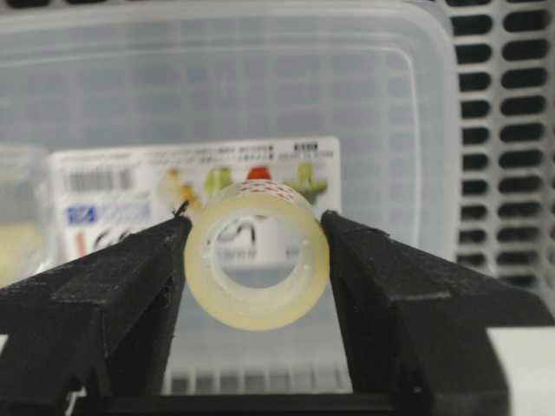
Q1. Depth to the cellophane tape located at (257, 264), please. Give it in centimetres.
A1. Its depth is about 22.5 cm.

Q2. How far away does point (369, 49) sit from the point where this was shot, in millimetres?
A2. Maybe 208 mm.

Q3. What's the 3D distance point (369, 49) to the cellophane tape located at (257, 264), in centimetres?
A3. They're about 9.5 cm apart.

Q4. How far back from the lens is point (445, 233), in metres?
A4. Around 0.224 m.

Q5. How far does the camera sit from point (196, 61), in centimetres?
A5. It's 20.9 cm away.

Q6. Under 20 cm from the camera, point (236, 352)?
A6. No

